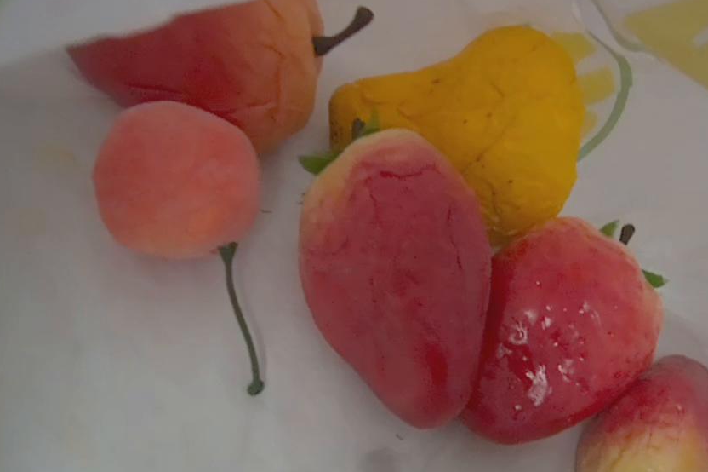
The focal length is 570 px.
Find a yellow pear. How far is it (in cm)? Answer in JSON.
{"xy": [492, 117], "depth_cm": 17.7}
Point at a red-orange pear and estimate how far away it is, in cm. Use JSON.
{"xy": [228, 57], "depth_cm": 17.1}
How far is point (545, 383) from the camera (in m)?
0.167
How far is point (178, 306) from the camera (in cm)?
16.3
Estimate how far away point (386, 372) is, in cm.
15.6
